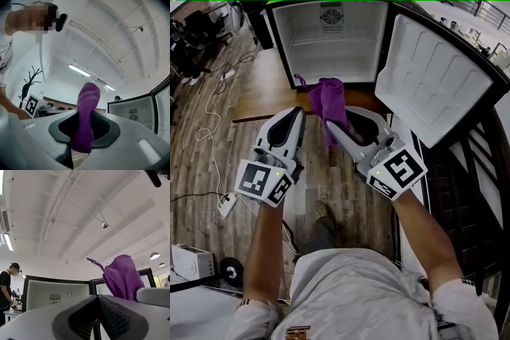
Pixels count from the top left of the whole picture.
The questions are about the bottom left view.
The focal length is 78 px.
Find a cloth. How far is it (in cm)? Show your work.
Location: (124, 275)
Edges: (105, 283), (134, 264)
Apparent span = √((134 - 105)² + (283 - 264)²) = 35 px
Physical span ≈ 6.4 cm
Depth = focal length × physical span / apparent span = 78 × 6.4 / 35 = 14.3 cm
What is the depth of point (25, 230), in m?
2.556
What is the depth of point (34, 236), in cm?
294.6
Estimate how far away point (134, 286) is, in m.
0.115
